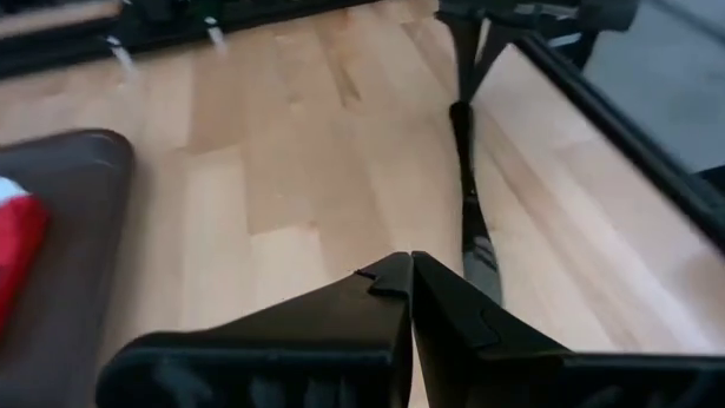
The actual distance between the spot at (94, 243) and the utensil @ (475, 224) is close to 273 mm.
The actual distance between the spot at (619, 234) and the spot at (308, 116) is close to 262 mm.
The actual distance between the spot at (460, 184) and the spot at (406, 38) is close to 219 mm.
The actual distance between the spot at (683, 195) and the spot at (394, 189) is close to 196 mm.
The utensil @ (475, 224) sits 260 mm from the camera.
